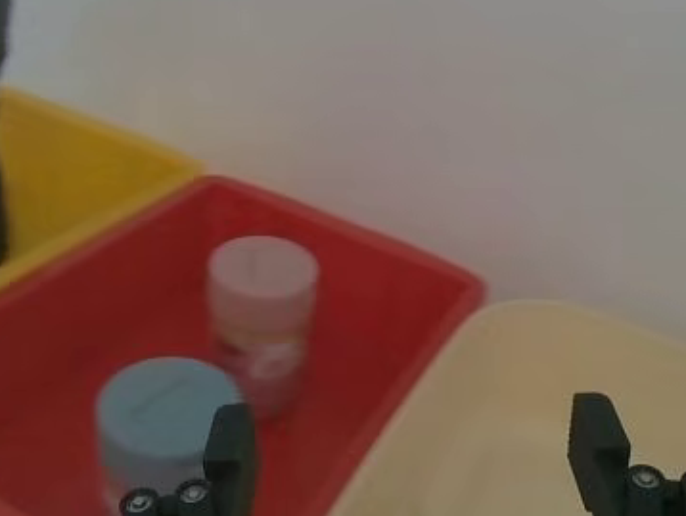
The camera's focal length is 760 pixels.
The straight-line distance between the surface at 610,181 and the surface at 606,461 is 26.6 cm.
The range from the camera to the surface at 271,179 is 48.5 cm.
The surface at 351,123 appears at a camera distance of 44.6 cm.
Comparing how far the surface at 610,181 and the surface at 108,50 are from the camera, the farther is the surface at 108,50.
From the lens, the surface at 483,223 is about 43.3 cm away.
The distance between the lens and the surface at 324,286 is 42.2 cm.
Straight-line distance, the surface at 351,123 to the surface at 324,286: 9.9 cm.
